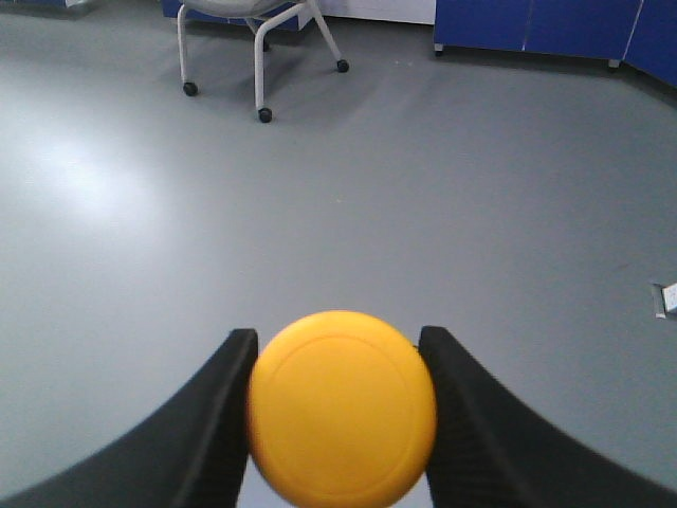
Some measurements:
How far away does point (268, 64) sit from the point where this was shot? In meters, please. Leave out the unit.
2.44
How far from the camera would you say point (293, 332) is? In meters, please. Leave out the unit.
0.11
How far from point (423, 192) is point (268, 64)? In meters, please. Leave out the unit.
1.16
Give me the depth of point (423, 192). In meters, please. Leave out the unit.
1.70
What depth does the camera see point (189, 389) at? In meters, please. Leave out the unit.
0.10
